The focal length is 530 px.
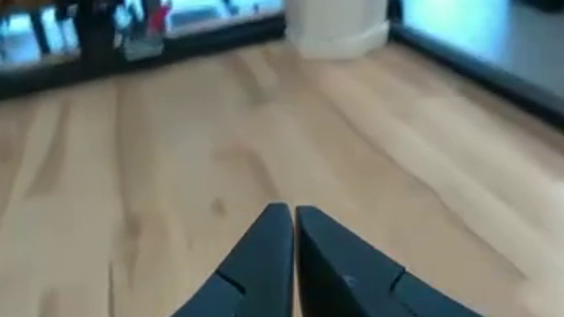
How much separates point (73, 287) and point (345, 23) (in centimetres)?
43.0

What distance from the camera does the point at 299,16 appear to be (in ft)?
2.11

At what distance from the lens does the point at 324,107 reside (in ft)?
1.75

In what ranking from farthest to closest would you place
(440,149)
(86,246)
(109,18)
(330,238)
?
1. (109,18)
2. (440,149)
3. (86,246)
4. (330,238)

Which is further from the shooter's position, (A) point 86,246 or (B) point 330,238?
(A) point 86,246

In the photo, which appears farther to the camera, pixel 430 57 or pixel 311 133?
pixel 430 57

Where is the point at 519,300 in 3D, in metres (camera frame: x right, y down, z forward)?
(0.128, 0.076, 0.293)

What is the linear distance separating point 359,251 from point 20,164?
50.4 centimetres

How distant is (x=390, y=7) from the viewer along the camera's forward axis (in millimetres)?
727

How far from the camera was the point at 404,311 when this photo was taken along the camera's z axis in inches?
2.60

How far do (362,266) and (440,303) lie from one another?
0.01 meters

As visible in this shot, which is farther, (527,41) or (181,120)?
(527,41)

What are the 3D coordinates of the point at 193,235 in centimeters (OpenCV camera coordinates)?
(-6.4, 5.5, 37.7)

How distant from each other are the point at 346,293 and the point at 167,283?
0.28 m

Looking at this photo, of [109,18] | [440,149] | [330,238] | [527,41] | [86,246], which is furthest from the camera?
[527,41]

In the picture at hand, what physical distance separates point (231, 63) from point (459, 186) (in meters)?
0.38

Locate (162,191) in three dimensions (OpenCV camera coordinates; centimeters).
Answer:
(-9.9, 2.7, 43.3)

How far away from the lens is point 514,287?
302 mm

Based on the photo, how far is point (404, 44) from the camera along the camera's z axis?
2.162 ft

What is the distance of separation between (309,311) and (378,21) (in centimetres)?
60.0

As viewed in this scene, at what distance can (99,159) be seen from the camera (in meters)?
0.49

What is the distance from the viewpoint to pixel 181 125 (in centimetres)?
53.8

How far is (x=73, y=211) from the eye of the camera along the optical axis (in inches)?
16.69
